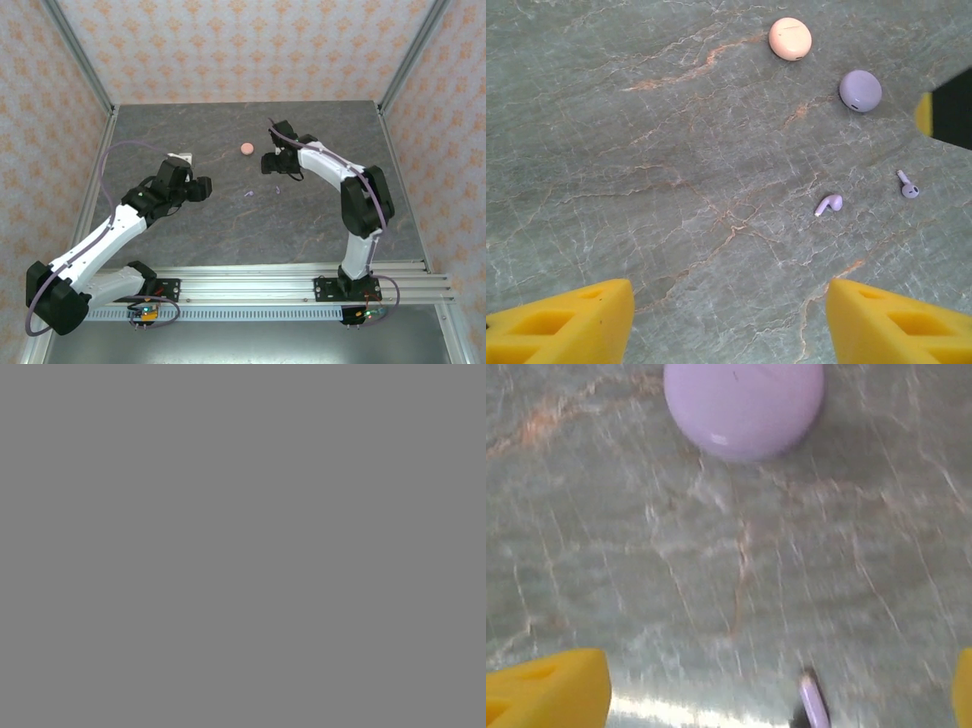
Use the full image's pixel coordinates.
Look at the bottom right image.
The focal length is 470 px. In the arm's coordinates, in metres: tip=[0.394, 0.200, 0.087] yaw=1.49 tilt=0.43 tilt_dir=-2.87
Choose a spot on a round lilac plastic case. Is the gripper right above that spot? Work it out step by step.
Round lilac plastic case: pixel (743, 379)
Going straight down, the gripper lands at: (811, 585)
Offset right in the image ≈ -0.017 m
Offset up in the image ≈ 0.066 m
Image right, in the arm's axes = (cos(yaw), sin(yaw)) = (cos(1.49), sin(1.49)) = (0.081, 0.997)
Image up, in the arm's axes = (-sin(yaw), cos(yaw)) = (-0.997, 0.081)
Move = offset right · image right + offset up · image up = -0.017 · (0.081, 0.997) + 0.066 · (-0.997, 0.081) = (-0.067, -0.012) m
Target = tip + move = (0.394, 0.200) + (-0.067, -0.012) = (0.327, 0.188) m
Length of the move = √((-0.067)² + (-0.012)²) = 0.068 m
Lined up (within 0.02 m)? 0.068 ≥ 0.02, so no
